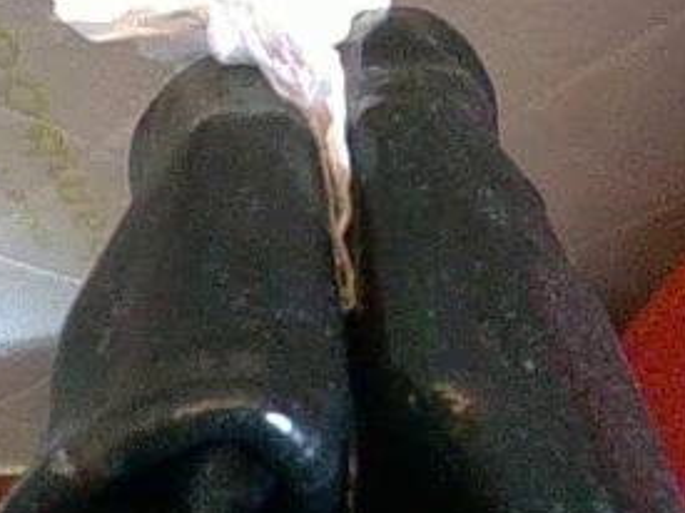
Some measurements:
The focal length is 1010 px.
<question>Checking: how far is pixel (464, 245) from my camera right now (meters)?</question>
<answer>It's 0.063 m away.</answer>
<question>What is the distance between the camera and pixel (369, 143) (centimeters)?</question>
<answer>It's 7.2 cm away.</answer>
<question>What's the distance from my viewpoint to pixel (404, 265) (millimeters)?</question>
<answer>Depth: 62 mm.</answer>
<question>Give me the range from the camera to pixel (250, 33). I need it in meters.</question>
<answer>I'd say 0.080 m.</answer>
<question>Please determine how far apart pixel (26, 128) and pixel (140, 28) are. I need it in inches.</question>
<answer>Straight line: 11.4 in.</answer>
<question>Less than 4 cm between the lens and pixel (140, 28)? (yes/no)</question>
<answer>no</answer>
